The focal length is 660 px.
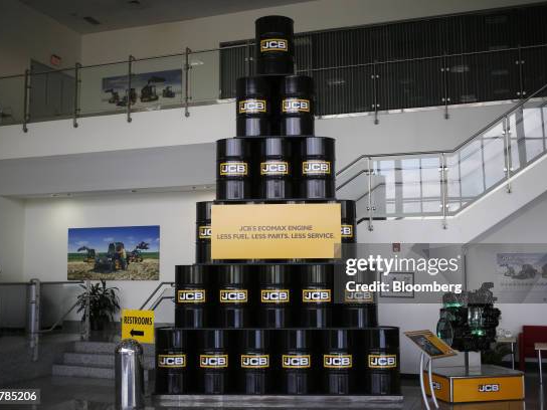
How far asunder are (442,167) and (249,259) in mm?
3305

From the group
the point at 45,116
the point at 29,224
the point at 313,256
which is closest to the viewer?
the point at 313,256

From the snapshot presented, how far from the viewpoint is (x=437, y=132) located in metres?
10.4

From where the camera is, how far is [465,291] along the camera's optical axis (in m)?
8.29

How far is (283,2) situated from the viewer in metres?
14.4

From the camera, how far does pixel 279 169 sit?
23.6 ft

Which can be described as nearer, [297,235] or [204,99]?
[297,235]

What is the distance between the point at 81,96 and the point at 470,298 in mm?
7795

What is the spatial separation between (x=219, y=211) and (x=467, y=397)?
3.50m

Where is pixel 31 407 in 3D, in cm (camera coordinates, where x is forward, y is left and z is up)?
(769, 280, -235)

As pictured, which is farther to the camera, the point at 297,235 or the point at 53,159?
the point at 53,159

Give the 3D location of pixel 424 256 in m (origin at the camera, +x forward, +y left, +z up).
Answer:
(9.12, -2.09, -0.72)

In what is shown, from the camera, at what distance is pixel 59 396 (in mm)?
8482

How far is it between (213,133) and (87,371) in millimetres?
4298

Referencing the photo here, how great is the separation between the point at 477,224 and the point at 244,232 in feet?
11.5

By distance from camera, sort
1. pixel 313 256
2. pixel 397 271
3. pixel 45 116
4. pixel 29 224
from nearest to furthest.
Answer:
pixel 313 256 < pixel 397 271 < pixel 45 116 < pixel 29 224

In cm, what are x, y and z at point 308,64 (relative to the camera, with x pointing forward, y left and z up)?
(1417, -74, 300)

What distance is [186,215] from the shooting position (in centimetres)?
1375

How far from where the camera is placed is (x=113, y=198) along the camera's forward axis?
46.9 feet

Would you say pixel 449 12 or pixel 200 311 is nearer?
pixel 200 311

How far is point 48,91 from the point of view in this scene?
12368mm

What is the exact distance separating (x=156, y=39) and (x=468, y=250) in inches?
349

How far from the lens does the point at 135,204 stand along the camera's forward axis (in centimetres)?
1413
